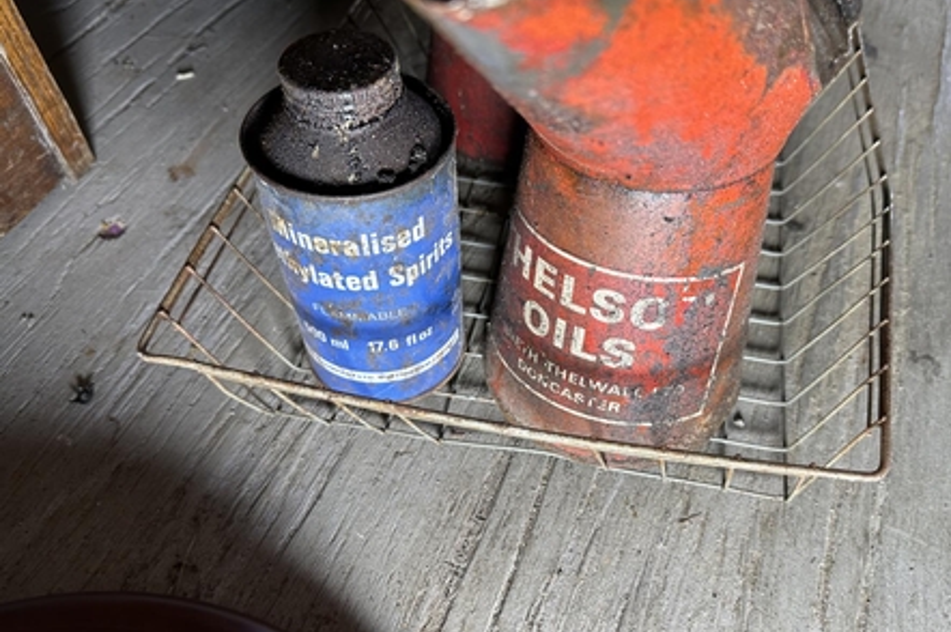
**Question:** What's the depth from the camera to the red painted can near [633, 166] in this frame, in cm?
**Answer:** I'd say 47 cm.

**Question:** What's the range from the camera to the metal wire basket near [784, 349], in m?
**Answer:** The camera is 0.64 m from the metal wire basket near [784, 349].

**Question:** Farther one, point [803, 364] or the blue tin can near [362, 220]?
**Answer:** point [803, 364]

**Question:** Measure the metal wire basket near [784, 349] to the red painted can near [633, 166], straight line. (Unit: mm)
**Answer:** Looks like 193 mm.

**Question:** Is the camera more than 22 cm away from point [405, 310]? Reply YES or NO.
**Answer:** YES

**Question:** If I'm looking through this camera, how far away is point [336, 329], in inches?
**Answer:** Around 22 in.

